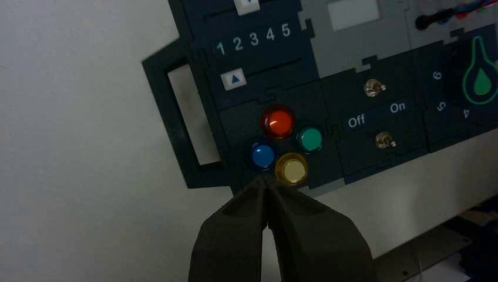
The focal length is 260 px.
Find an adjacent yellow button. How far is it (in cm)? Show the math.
Pixel: (292, 169)
Endpoints: (276, 163), (308, 173)
Size in pixels = √((308 − 276)² + (173 − 163)²) = 34 px
Real size ≈ 3.2 cm
Distance from the camera = focal length × real size / size in pixels = 260 × 3.2 / 34 = 24.5 cm
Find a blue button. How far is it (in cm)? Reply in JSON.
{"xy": [262, 155], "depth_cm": 23.1}
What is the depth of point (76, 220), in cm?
29.9
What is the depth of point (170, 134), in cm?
22.3
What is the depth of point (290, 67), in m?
0.23
